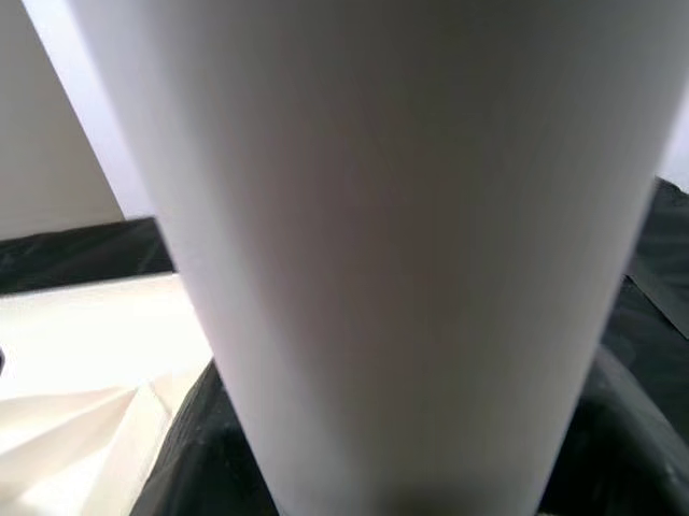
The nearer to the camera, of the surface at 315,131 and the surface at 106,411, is the surface at 315,131.
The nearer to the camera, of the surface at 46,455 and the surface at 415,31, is the surface at 415,31.
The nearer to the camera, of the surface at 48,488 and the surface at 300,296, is the surface at 300,296.
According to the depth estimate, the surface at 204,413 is 6.5cm from the camera.
